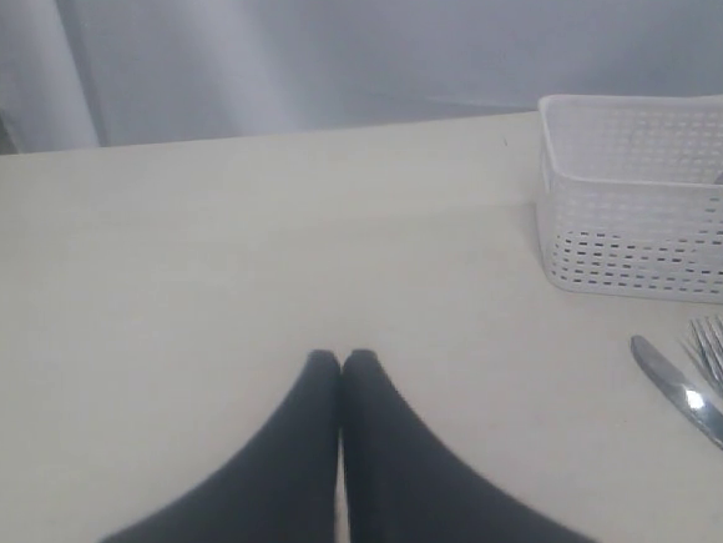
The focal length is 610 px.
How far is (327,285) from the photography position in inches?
17.61

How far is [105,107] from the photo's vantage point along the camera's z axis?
778 mm

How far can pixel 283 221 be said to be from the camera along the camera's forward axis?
523mm

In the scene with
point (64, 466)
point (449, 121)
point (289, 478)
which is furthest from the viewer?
point (449, 121)

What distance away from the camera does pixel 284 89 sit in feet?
2.566

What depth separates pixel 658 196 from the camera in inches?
14.78

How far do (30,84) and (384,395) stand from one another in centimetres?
76.3

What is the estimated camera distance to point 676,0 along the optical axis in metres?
0.745

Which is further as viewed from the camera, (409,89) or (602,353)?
(409,89)

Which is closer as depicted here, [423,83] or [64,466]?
[64,466]

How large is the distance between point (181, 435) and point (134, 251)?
20.4 centimetres

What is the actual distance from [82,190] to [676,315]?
1.691 ft

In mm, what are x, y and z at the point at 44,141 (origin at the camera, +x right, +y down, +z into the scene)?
(-390, -159, 744)

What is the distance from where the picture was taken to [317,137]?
659 millimetres

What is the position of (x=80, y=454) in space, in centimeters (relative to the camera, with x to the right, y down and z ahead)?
(-15.3, 9.9, 33.8)

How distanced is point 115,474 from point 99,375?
80 millimetres

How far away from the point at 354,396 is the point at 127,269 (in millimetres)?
423

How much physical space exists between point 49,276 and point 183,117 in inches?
14.97

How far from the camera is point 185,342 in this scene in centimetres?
40.5

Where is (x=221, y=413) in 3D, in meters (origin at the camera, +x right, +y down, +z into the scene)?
(-0.081, 0.082, 0.356)

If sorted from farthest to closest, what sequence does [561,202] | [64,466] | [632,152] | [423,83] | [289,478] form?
[423,83] > [632,152] > [561,202] > [64,466] > [289,478]

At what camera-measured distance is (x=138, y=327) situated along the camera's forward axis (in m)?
0.420

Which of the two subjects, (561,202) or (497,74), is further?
(497,74)
